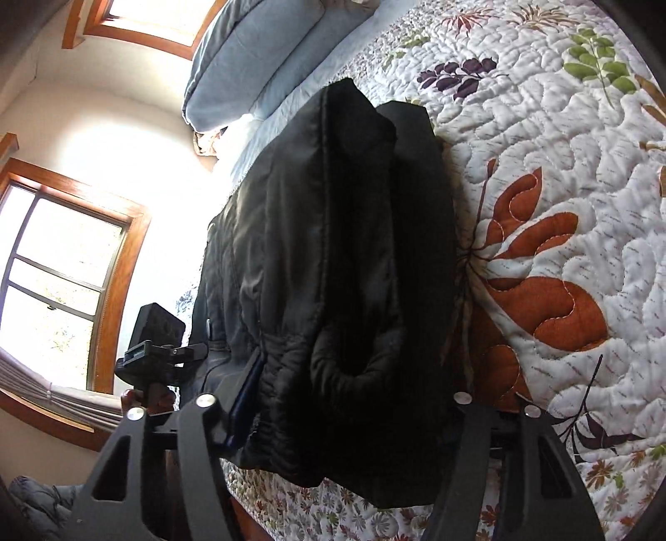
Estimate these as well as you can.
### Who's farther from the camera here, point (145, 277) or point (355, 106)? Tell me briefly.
Point (145, 277).

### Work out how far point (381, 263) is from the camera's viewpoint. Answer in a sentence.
It's 9.0 cm away.

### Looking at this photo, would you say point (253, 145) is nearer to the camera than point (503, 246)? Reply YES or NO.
NO.

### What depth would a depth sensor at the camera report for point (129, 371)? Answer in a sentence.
It's 23.1 cm away.

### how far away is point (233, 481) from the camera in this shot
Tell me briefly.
Looks like 27.0 cm.

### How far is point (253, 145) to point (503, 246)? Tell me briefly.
Estimated: 93.7 cm.

